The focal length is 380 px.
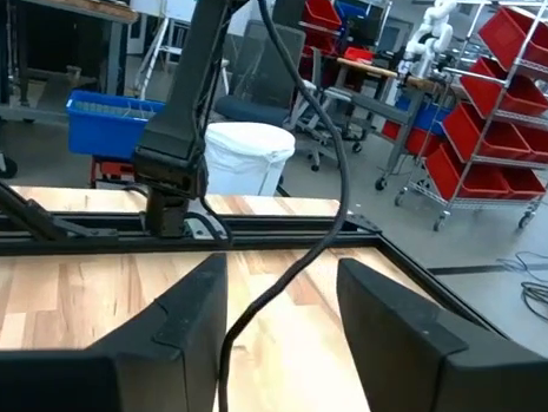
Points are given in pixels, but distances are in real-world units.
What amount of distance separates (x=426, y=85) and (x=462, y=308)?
296.0cm

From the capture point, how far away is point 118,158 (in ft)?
5.920

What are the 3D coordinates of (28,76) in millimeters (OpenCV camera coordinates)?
(-1772, -936, 2619)

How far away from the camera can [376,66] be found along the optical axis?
387.7 centimetres

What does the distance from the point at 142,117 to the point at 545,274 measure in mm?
2772

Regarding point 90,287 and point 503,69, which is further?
point 503,69

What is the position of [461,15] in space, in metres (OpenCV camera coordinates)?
(1.422, -1.447, 2.982)

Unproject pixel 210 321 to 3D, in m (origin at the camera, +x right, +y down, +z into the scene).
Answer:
(-0.013, 0.024, 0.078)

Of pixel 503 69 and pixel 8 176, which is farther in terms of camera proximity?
pixel 503 69

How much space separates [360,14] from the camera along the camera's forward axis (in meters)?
4.565

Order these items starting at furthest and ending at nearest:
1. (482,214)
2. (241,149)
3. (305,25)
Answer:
(305,25) > (482,214) > (241,149)

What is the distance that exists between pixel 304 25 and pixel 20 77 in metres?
2.916

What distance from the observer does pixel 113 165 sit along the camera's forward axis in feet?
6.128

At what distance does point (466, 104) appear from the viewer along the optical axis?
113.89 inches

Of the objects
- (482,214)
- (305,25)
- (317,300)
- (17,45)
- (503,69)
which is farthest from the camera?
(305,25)

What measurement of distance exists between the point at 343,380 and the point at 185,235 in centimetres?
26.5

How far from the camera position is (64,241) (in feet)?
1.423

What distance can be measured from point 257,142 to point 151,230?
1.208m

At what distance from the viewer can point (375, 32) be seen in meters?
4.374

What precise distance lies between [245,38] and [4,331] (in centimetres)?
287.8

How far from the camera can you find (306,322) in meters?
0.444

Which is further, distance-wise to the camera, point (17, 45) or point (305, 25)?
point (305, 25)

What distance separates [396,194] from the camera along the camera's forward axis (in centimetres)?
342.9
